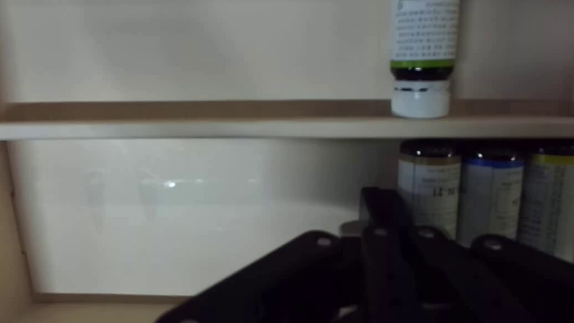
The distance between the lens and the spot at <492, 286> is 9.2 centimeters.
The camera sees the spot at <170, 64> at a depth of 17.2 centimeters.
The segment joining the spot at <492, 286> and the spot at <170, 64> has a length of 14.3 centimeters.
